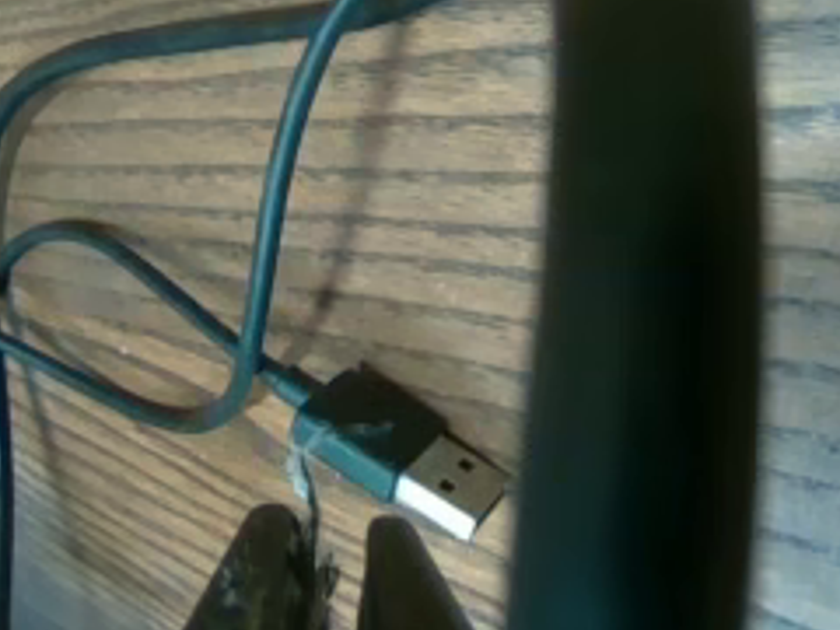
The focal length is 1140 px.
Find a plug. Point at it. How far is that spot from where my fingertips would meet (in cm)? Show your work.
Where the fingertips would meet: at (352, 573), depth ≈ 9.5 cm
Plug: at (369, 428), depth ≈ 16.7 cm
Ahead = object depth − fingertip depth = 16.7 − 9.5 = 7.2 cm
Right of the fingertips ≈ 0.2 cm
Down from the fingertips ≈ 0.5 cm
Total distance = √(ahead² + right² + down²) = √(7.2² + 0.2² + 0.5²) = 7.2 cm
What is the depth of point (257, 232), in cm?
17.6
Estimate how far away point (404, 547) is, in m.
0.084
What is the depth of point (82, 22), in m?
0.204
